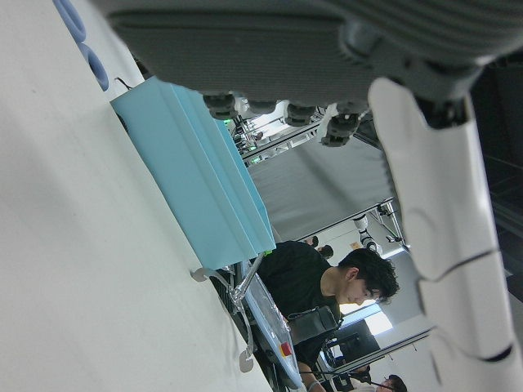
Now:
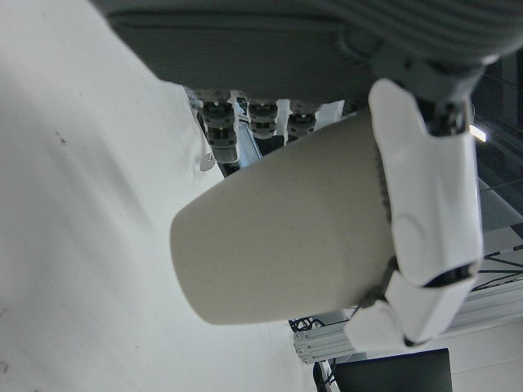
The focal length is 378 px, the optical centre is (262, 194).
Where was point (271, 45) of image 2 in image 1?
on the gripper
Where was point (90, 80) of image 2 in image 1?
[171, 361]
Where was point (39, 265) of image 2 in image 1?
out of view
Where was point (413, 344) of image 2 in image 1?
on the gripper
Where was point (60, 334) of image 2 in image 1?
out of view
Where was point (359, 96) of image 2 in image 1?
on the gripper
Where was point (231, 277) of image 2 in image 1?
out of view
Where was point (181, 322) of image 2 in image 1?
out of view
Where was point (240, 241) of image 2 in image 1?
out of view
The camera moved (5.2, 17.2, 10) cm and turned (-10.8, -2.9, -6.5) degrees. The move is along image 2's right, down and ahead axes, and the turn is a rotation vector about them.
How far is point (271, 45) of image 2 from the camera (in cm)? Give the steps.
Same point in image 1: it moves with the camera, so can't triangulate
Estimated depth ≈ 7.8 cm
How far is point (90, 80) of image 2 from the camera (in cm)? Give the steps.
Same point in image 1: (171, 361)
Lens distortion: small
With the camera's turn undone = (171, 361) rotated by (10.8, 2.9, 6.5) degrees = (183, 271)
Disparity in y = 271 - 80 = 191 px
Pixels from centre = 271 - 194 = 77 px
Depth = (focal length * move down - pixels from centre * move ahead) / disparity = (378 * 17.2 - 77 * 10) / 191 = (6501.6 - 770) / 191 = 5731.6 / 191 = 30.0 cm
